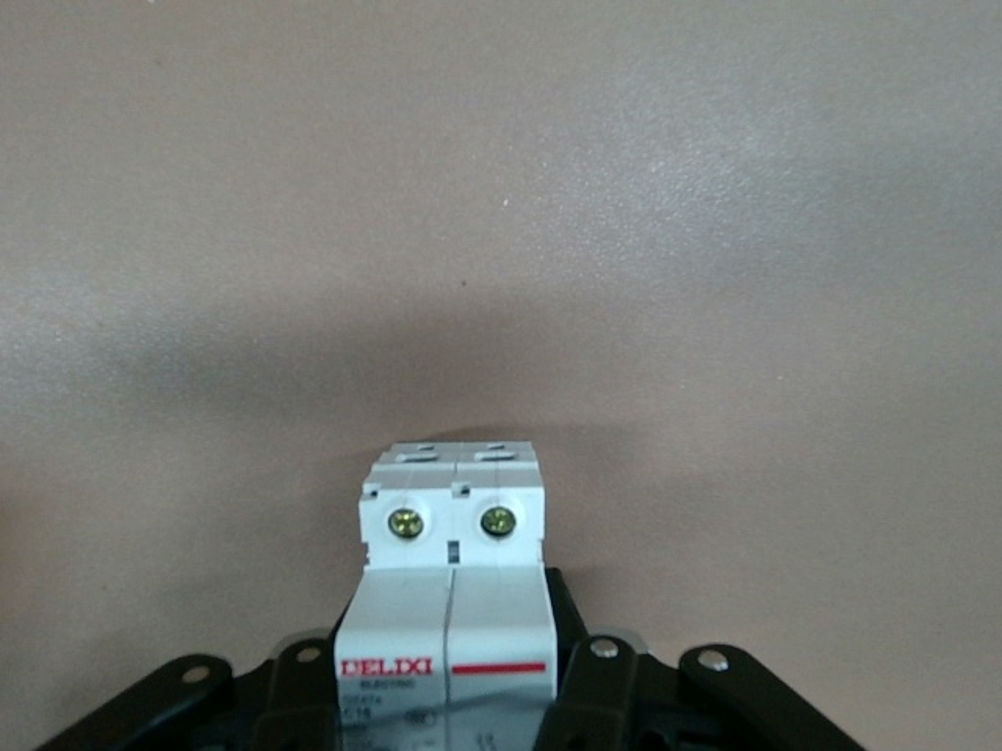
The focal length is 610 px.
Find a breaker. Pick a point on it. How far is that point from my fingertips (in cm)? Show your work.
Where the fingertips would meet: pixel (464, 598), depth ≈ 16.4 cm
Breaker: pixel (446, 634), depth ≈ 10.4 cm
Forward = object depth - fingertip depth = 10.4 - 16.4 = -6.0 cm
Right of the fingertips ≈ 0.1 cm
Down from the fingertips ≈ -1.6 cm
Straight-line distance = sqrt(forward^2 + right^2 + down^2) = sqrt((-6.0)^2 + 0.1^2 + (-1.6)^2) = 6.2 cm
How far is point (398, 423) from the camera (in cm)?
15.9
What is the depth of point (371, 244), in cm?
15.1
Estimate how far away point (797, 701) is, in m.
0.099
